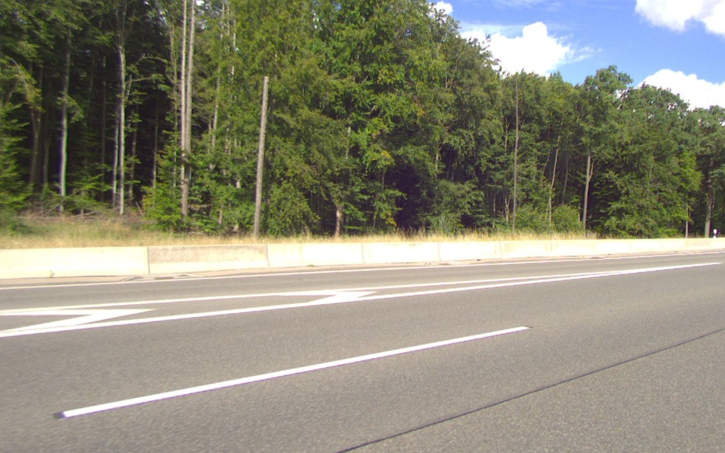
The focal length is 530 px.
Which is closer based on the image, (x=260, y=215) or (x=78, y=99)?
(x=260, y=215)

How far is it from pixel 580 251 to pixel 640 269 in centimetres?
776

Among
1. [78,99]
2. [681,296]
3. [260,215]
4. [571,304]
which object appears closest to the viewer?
[571,304]

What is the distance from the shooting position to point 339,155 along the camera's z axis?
43.1 metres

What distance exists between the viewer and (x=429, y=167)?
4962 centimetres

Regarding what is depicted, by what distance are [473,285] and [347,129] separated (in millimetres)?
39013

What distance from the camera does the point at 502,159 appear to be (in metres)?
71.9

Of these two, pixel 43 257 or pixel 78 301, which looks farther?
pixel 43 257

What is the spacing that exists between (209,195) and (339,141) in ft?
35.9

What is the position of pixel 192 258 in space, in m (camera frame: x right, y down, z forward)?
(-5.02, 0.92, 16.14)

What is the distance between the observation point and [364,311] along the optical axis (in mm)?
9100

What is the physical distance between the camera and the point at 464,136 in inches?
2332

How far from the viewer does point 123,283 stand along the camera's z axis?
1367 cm

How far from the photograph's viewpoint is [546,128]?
237 ft

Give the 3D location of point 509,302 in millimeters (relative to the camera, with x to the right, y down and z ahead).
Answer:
(2811, 1405, 10022)

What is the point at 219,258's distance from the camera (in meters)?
16.5

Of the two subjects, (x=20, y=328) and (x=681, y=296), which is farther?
(x=681, y=296)

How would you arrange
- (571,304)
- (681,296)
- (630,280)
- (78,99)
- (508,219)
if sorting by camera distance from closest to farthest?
(571,304) < (681,296) < (630,280) < (78,99) < (508,219)

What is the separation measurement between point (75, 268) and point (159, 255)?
209cm

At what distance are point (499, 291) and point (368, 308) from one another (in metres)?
3.86

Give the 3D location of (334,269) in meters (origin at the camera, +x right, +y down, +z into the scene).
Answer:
(-0.87, 1.33, 17.19)

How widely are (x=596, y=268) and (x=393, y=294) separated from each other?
34.5 feet

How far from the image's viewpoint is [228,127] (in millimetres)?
40854
